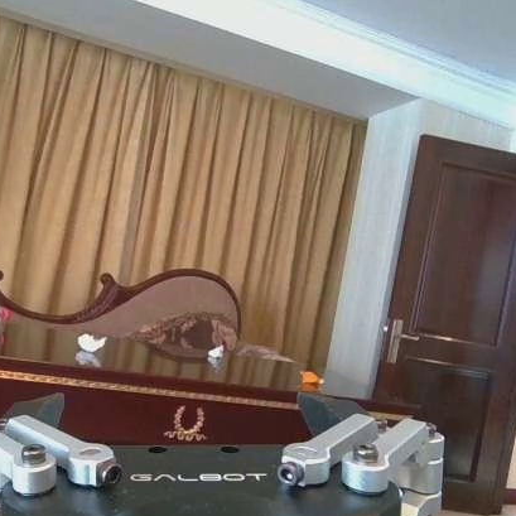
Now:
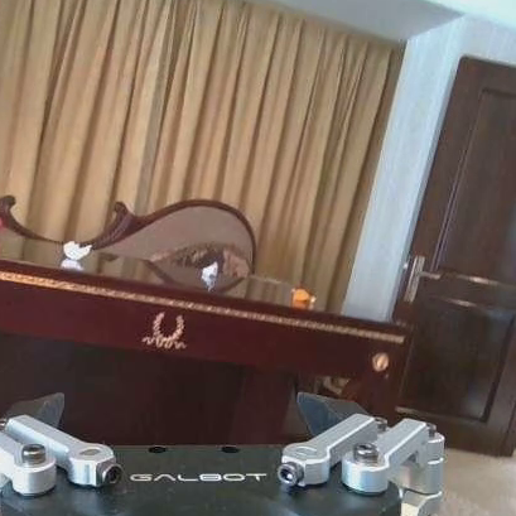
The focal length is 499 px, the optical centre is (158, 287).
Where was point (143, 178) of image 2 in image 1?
[126, 247]
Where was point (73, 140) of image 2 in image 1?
[57, 212]
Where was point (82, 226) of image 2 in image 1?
[66, 296]
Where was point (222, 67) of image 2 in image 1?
[199, 141]
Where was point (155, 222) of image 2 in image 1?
[142, 293]
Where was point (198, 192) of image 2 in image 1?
[180, 259]
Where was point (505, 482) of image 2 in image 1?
out of view
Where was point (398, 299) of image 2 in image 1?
[380, 362]
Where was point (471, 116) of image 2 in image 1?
[434, 188]
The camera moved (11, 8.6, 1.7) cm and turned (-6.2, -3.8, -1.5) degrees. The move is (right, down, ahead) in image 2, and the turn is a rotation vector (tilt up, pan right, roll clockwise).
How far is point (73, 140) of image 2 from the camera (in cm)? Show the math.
In image 1: (57, 212)
Lens distortion: small
Corrected for the turn = (57, 212) rotated by (6.2, 3.8, 1.5) degrees = (92, 155)
Disparity in x = 92 - 73 = 19 px
Pixels from centre = 92 - 158 = -66 px
Depth = (focal length * move right - pixels from centre * move ahead) / disparity = (499 * 11 - (-66) * 1.7) / 19 = (5489 - (-112.2)) / 19 = 5601.2 / 19 = 294.8 cm
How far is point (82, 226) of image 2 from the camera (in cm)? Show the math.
In image 1: (66, 296)
Lens distortion: small
Corrected for the turn = (66, 296) rotated by (6.2, 3.8, 1.5) degrees = (100, 240)
Disparity in x = 100 - 82 = 18 px
Pixels from centre = 100 - 158 = -58 px
Depth = (focal length * move right - pixels from centre * move ahead) / disparity = (499 * 11 - (-58) * 1.7) / 18 = (5489 - (-98.6)) / 18 = 5587.6 / 18 = 310.4 cm
